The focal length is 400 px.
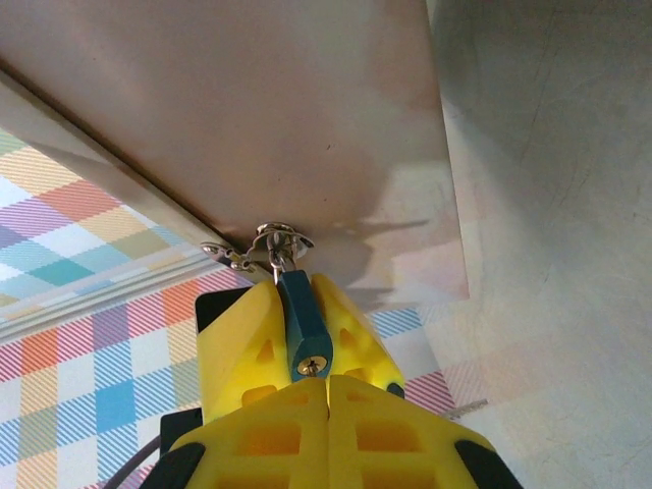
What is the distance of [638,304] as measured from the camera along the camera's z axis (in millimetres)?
151

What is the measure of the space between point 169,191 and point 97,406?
92.5 cm

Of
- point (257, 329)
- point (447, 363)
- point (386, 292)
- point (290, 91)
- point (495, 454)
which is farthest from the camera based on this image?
point (447, 363)

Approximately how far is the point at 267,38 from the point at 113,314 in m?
0.99

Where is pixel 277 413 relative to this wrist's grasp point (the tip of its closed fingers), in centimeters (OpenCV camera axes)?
(-1.0, -0.4, -1.9)

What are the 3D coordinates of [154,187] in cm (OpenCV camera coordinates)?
(-4.2, -1.4, 9.9)

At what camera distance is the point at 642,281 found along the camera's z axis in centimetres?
14.5

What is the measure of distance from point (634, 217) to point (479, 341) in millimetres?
269

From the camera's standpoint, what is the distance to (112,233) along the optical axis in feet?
2.49

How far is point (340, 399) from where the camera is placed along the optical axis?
0.255ft

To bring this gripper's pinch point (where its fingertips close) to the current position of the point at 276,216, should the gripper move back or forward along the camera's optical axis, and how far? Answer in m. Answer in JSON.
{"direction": "forward", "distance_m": 0.027}

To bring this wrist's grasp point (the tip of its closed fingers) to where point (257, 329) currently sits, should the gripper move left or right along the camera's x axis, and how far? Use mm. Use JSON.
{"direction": "left", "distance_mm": 18}

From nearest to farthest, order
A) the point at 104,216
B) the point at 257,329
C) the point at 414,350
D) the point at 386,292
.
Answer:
the point at 257,329
the point at 386,292
the point at 104,216
the point at 414,350

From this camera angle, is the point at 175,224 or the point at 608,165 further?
the point at 608,165

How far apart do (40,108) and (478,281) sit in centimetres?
31.6

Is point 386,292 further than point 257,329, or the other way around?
point 386,292

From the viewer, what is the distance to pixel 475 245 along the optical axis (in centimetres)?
30.6

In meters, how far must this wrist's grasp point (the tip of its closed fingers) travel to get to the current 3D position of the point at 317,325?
0.02

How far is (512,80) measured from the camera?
18.2 cm

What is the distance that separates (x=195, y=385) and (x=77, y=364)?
290 mm

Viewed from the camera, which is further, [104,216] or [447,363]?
[104,216]

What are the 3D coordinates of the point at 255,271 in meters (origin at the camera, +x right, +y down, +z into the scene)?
(-0.023, 0.009, 0.140)

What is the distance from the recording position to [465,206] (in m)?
0.30

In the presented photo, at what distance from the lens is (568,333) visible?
8.27 inches

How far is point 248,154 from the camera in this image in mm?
96

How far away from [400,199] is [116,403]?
2.989ft

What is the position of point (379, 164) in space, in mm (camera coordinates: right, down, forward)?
(16, -22, 107)
